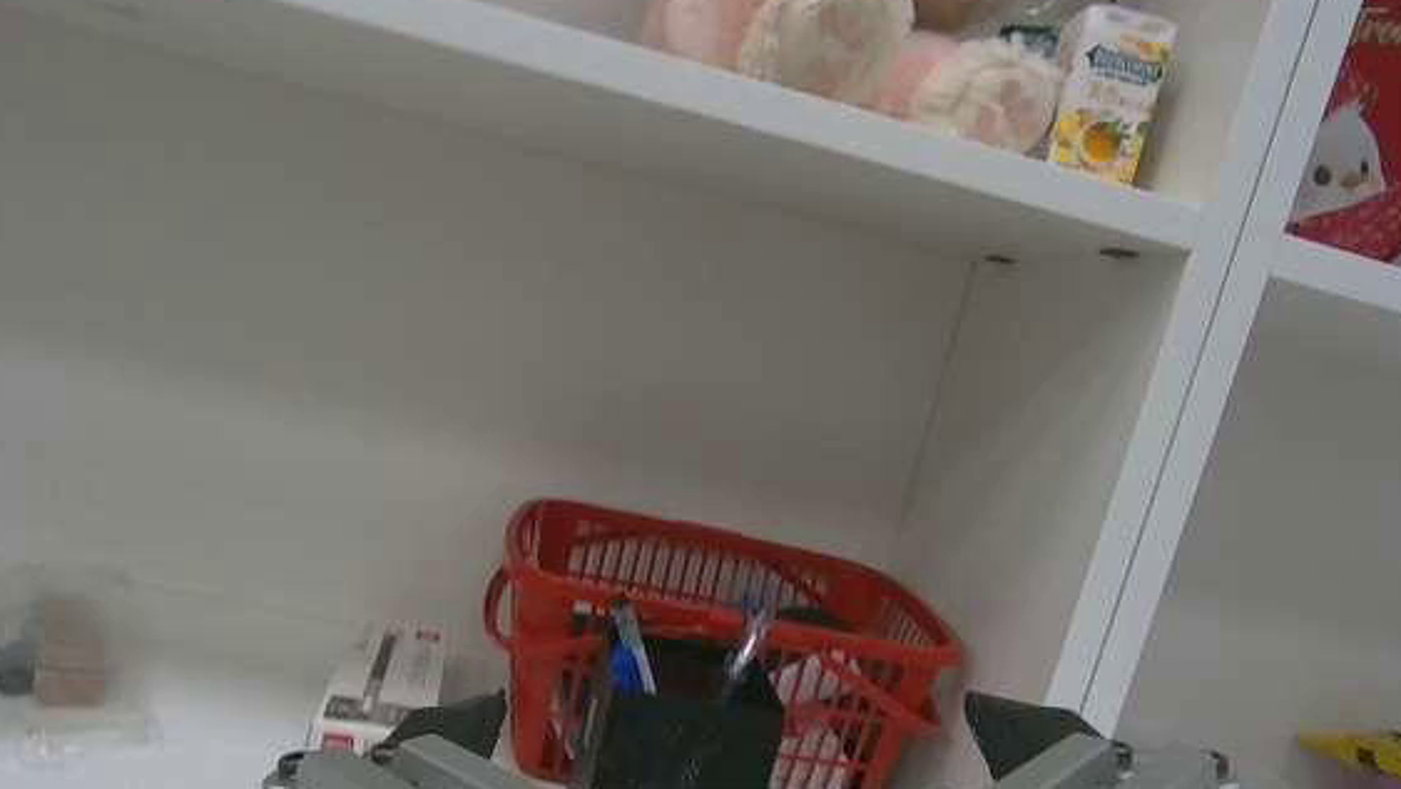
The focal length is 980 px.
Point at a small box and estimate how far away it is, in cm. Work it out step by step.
Position in the image: (1113, 46)
Edge pixels: (1067, 79), (1156, 104)
Apparent span = √((1156 - 1067)² + (104 - 79)²) = 92 px
Actual span ≈ 3.9 cm
Depth = focal length × actual span / apparent span = 980 × 3.9 / 92 = 41.5 cm
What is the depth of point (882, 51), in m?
0.366
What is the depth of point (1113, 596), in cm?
40.5
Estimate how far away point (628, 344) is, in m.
0.576
